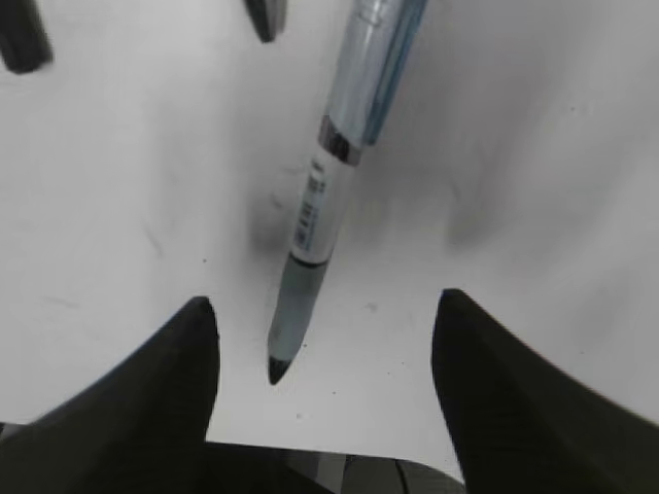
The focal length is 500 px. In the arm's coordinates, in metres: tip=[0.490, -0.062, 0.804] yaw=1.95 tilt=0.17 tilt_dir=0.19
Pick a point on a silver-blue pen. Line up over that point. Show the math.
Silver-blue pen: at (330, 197)
Spot straight below the gripper: (328, 269)
Gap right in the image ≈ 0.000 m
Gap up in the image ≈ 0.025 m
Image right, in the arm's axes = (cos(yaw), sin(yaw)) = (cos(1.95), sin(1.95)) = (-0.370, 0.929)
Image up, in the arm's axes = (-sin(yaw), cos(yaw)) = (-0.929, -0.370)
Move = gap right * image right + gap up * image up = 0.000 * (-0.370, 0.929) + 0.025 * (-0.929, -0.370) = (-0.023, -0.009) m
New position = tip + move = (0.490, -0.062) + (-0.023, -0.009) = (0.467, -0.071) m
Length of the move = sqrt((-0.023)^2 + (-0.009)^2) = 0.025 m
Lined up before moving (within 0.02 m)? 0.025 >= 0.02, so no
